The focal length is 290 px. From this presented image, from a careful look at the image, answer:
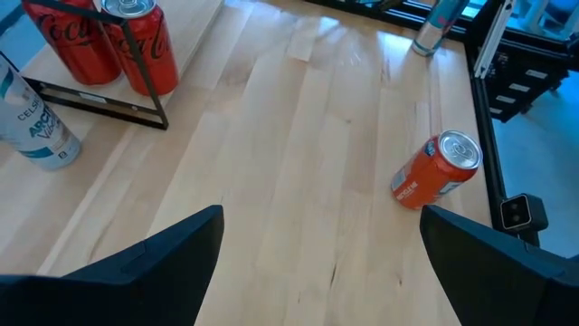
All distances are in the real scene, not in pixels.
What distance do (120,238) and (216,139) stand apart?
181mm

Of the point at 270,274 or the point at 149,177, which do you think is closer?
the point at 270,274

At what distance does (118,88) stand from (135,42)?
0.12 m

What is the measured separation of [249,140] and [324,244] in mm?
188

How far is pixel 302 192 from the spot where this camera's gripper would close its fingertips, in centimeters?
31.0

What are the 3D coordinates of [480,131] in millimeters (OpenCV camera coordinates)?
(347, -63, 535)

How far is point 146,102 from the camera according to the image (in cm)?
39.8

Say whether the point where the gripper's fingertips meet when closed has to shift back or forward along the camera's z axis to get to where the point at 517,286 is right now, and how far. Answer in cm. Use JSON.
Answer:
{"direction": "back", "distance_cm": 4.5}

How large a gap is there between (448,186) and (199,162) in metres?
0.33

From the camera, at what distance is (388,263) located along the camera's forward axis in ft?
1.27

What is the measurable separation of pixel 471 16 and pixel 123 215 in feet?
2.58

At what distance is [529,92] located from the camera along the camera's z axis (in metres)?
0.72

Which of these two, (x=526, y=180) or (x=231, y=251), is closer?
(x=231, y=251)

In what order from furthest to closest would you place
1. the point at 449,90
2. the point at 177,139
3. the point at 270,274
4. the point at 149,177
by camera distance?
the point at 449,90 → the point at 177,139 → the point at 149,177 → the point at 270,274

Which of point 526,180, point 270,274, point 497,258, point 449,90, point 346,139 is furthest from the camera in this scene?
point 526,180

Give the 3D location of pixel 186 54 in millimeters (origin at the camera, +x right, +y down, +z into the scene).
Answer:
(-164, -173, 454)

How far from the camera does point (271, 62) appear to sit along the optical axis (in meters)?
0.54

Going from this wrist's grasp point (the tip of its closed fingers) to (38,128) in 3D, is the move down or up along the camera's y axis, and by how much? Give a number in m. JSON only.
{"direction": "up", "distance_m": 0.061}

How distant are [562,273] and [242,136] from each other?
1.373 ft

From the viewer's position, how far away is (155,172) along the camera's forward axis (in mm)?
401

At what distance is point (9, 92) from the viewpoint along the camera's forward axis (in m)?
0.28

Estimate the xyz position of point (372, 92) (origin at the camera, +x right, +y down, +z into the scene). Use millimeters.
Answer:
(147, -134, 537)

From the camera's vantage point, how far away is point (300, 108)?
19.43 inches

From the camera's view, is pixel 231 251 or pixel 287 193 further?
pixel 287 193

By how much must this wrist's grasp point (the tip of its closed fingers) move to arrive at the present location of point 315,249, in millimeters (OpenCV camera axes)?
(20, 89, 272)

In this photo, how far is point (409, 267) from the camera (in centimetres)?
38.9

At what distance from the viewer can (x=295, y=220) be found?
1.304 ft
